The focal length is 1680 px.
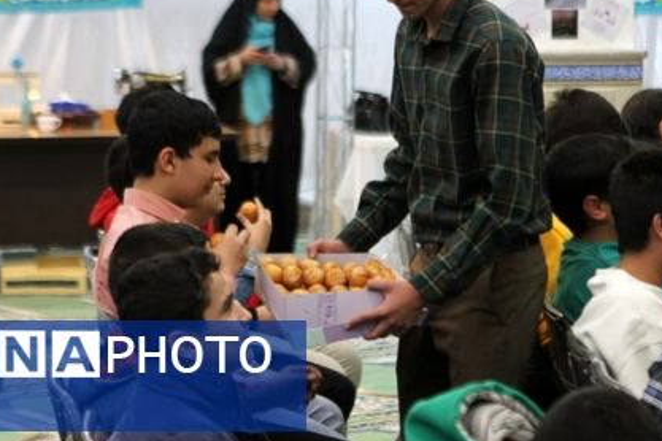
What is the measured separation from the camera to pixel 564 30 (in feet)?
23.5

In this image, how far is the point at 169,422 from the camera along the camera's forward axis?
9.18 ft

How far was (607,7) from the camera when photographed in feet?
23.7

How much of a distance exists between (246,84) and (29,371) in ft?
10.8

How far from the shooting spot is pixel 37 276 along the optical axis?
29.5ft

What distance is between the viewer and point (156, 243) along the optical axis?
3.36 m

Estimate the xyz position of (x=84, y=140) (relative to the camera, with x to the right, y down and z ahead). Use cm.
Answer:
(-134, -44, 916)

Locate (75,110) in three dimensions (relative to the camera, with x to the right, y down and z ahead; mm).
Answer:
(-1455, -628, 9551)

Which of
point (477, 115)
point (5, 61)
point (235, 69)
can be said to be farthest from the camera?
point (5, 61)

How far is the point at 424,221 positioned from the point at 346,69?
5965mm

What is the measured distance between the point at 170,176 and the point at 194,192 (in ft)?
0.23

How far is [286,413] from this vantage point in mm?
3576

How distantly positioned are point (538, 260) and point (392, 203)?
43 centimetres

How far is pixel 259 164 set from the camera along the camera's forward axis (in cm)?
887

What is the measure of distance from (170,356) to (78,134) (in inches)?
252

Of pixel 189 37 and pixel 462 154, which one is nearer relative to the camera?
pixel 462 154

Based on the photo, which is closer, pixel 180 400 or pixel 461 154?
pixel 180 400

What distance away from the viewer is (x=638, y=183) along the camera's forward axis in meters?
3.55

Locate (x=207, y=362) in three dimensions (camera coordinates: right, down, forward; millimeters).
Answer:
(-218, 251, 2962)

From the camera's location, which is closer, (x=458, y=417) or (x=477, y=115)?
(x=458, y=417)

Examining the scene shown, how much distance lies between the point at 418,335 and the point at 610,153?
0.71m

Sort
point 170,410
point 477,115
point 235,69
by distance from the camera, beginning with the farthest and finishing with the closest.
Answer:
point 235,69 > point 477,115 > point 170,410

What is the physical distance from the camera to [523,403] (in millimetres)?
2506
